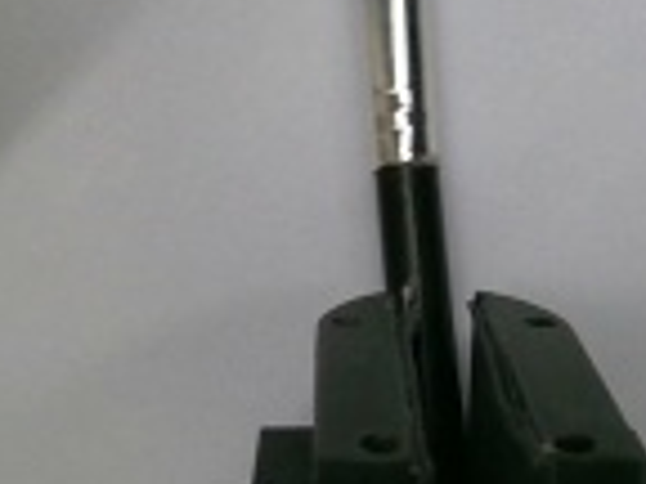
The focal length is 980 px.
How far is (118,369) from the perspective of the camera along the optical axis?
0.378 ft

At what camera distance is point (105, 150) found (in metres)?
0.121

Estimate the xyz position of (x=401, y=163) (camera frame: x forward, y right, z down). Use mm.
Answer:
(116, 9, -9)

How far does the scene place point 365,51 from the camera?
0.120 meters

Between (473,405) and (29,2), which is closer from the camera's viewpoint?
(473,405)

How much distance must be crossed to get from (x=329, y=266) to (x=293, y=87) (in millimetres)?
23

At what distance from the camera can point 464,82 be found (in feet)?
0.388

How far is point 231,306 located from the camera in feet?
0.379

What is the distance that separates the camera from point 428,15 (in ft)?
0.395

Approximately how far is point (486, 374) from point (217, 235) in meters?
0.043

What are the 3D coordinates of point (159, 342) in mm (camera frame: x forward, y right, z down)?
(116, -19, 12)

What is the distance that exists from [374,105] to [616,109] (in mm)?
29

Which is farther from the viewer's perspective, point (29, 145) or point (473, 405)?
point (29, 145)

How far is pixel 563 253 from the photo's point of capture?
0.113m

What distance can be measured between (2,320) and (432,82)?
0.059 m

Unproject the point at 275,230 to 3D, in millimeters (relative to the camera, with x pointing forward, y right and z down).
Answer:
(117, -6, -1)

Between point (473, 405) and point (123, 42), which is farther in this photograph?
point (123, 42)

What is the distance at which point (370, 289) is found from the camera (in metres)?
0.109

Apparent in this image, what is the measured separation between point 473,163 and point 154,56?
0.041 meters

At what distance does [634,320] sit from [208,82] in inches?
2.29

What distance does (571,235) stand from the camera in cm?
11.4
